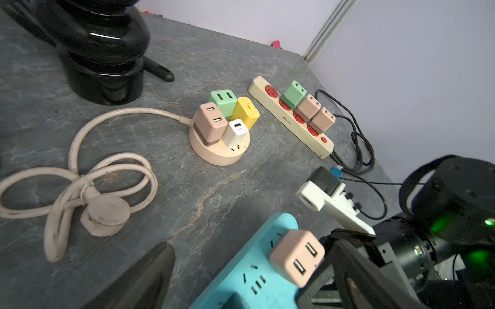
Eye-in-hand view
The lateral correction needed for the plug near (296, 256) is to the right.
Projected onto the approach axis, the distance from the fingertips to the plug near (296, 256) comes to 0.031 m.
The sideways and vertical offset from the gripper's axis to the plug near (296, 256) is 0.039 m to the right and 0.052 m down.
